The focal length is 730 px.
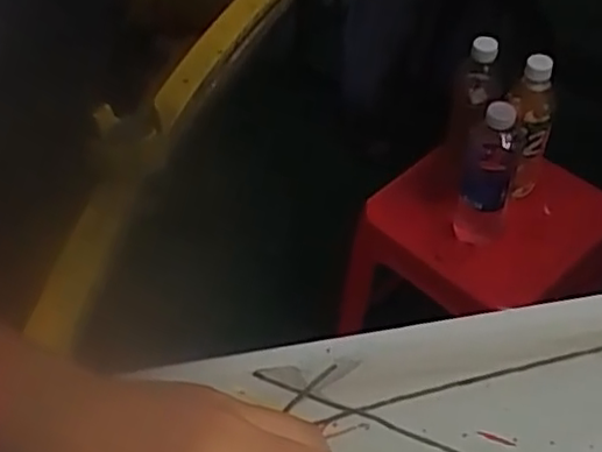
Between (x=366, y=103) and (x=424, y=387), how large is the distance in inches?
57.86

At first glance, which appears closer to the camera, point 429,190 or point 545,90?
point 545,90

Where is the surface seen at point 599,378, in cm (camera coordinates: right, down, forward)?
(15.3, 7.8, 37.9)

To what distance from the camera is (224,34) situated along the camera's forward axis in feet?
2.735

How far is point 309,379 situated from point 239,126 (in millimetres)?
1686

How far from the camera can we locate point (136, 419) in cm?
29.9

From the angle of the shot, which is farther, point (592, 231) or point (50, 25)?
point (50, 25)

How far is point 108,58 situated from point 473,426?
1.472m

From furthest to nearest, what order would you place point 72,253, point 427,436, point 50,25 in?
point 50,25 → point 72,253 → point 427,436

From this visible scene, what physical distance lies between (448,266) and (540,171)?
190mm

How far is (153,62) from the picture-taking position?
65.02 inches

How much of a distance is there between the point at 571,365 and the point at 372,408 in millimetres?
107

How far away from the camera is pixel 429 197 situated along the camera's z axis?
99.4 cm

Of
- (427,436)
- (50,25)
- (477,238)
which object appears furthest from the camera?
(50,25)

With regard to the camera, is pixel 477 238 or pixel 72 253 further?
pixel 477 238

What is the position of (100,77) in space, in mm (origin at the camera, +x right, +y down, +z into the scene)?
(-464, -344, 1691)

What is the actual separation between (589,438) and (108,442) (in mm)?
224

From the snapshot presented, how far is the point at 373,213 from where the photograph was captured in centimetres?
104.7

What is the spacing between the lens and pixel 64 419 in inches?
11.97

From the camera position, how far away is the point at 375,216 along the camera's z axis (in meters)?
1.054

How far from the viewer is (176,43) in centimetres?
171.0

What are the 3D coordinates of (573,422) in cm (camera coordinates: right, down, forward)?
(13.3, 9.5, 35.9)

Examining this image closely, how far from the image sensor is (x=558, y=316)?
0.402 m
